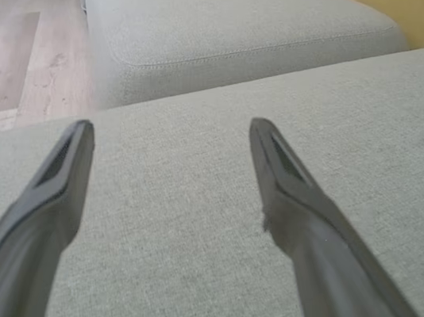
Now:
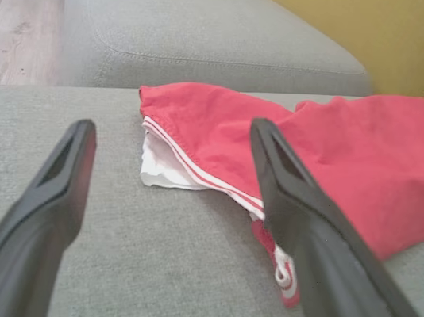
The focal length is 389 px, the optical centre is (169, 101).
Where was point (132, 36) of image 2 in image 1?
[146, 48]
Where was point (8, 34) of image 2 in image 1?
[45, 69]
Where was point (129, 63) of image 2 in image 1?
[148, 74]
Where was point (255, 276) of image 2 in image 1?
[269, 265]
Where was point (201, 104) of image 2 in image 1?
moved
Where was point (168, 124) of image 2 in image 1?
moved
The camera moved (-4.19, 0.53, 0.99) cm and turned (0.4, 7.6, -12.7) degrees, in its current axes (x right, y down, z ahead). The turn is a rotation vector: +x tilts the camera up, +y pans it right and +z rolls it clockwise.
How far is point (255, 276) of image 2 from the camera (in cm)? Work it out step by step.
Match in image 1: (269, 265)
Lens distortion: small
Without the rotation = (269, 265) rotated by (-0.4, -7.6, 12.7) degrees = (178, 277)
Shift in x = 178 - 255 = -77 px
Pixels from centre = 178 - 169 = 9 px
Depth = (focal length · move right - pixels from centre · move ahead) / shift = (389 · (-4.19) - 9 · 0.99) / (-77) = (-1629.91 - 8.91) / (-77) = -1638.82 / (-77) = 21.3 cm
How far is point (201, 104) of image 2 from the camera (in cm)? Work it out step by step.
Match in image 1: it moved, so can't triangulate
Depth ≈ 31.9 cm
